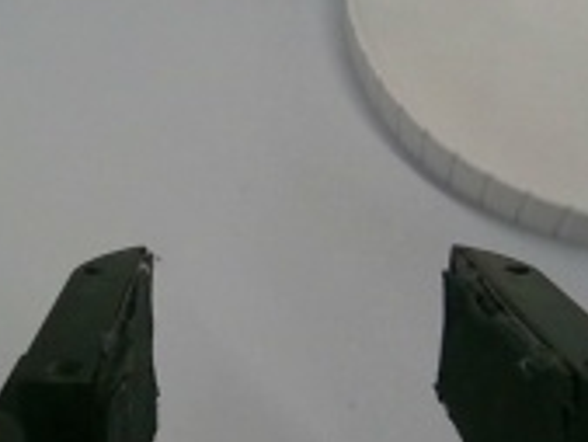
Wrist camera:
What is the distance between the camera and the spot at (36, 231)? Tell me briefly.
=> About 8.5 inches.
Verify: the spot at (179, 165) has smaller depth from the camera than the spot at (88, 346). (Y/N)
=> N
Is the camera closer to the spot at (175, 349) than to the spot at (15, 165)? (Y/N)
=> Y
